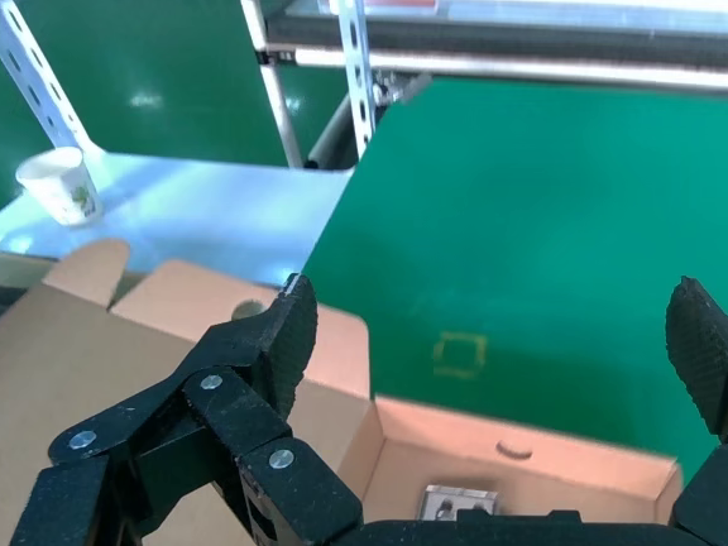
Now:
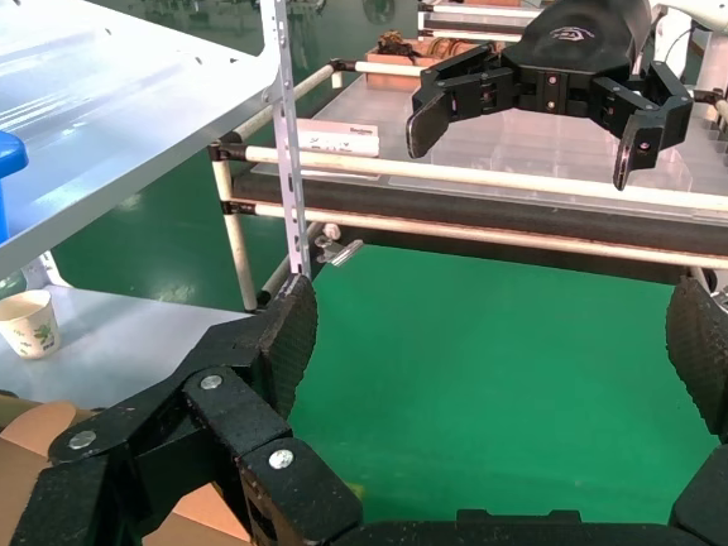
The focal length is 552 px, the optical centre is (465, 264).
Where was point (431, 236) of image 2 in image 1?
[502, 78]
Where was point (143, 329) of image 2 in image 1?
[190, 191]
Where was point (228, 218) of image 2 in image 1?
[265, 69]
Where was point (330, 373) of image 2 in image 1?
[421, 215]
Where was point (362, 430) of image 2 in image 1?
[471, 276]
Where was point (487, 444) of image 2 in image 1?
[627, 286]
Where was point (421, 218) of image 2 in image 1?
[490, 53]
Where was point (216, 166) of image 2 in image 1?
[245, 3]
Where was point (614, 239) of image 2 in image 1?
[726, 65]
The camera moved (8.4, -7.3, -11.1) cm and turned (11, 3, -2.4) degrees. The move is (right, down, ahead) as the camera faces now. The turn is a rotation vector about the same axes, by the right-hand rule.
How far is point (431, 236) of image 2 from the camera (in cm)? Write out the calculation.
In image 1: (502, 78)
Lens distortion: small
Corrected for the turn = (502, 78) rotated by (-11, -3, 2.4) degrees = (477, 191)
Disparity in x = 477 − 431 = 46 px
Pixels from centre = 477 − 465 = 12 px
Depth = (focal length × move right − pixels from centre × move ahead) / disparity = (552 × 8.4 − 12 × (-11.1)) / 46 = (4636.8 − (-133.2)) / 46 = 4770 / 46 = 103.7 cm
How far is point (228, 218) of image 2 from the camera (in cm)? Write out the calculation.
In image 1: (265, 69)
Lens distortion: small
Corrected for the turn = (265, 69) rotated by (-11, -3, 2.4) degrees = (248, 171)
Disparity in y = 171 − 218 = -47 px
Pixels from centre = 171 − 264 = -93 px
Depth = (focal length × move down − pixels from centre × move ahead) / disparity = (552 × (-7.3) − (-93) × (-11.1)) / (-47) = (-4029.6 − 1032.3) / (-47) = -5061.9 / (-47) = 107.7 cm
